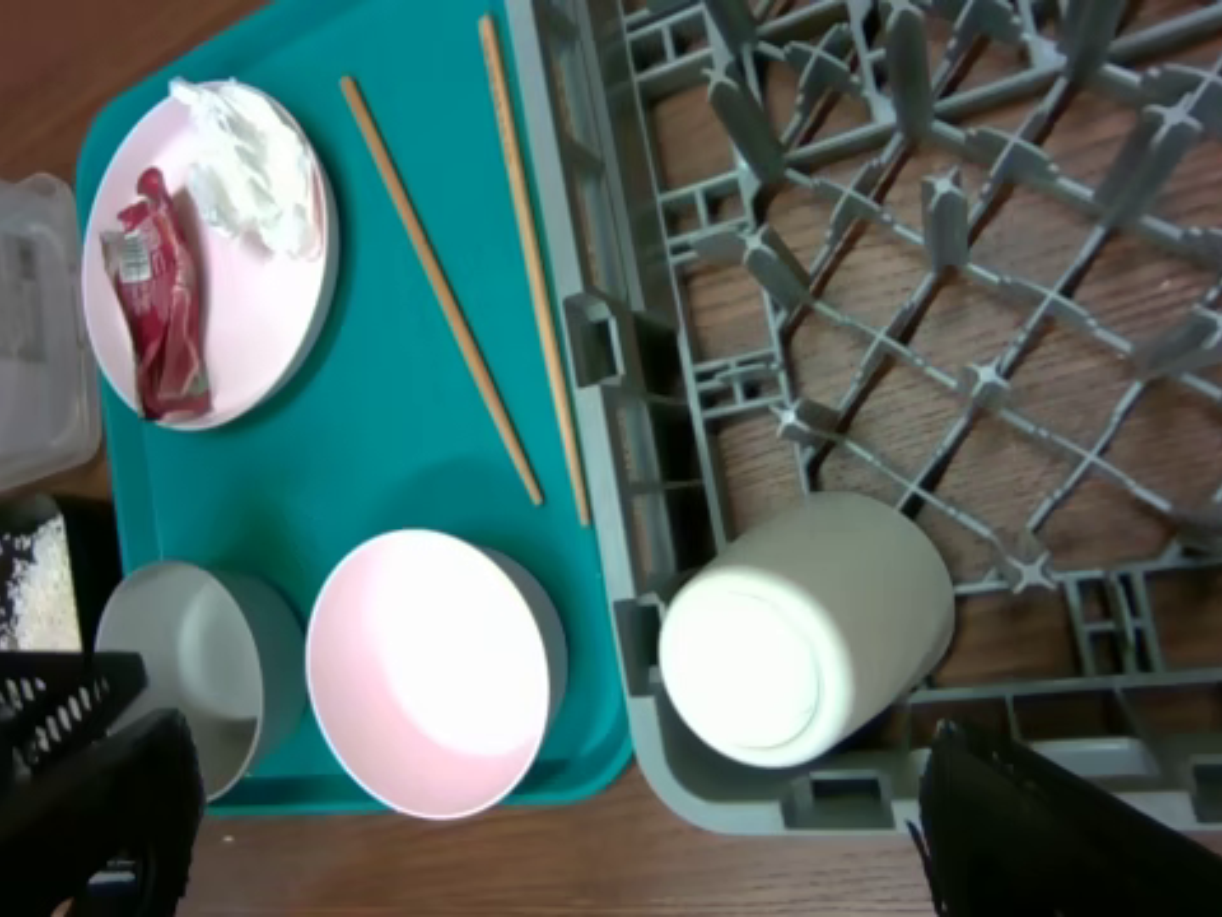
Input: If the robot turns its camera a little to the right, does the white cup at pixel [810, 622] move toward the middle of the view?
A. no B. yes
Output: B
Input: If the robot turned its wrist camera as little as possible so that the white cup ended up dead centre, would it turn right or left?
A. left B. right
Output: B
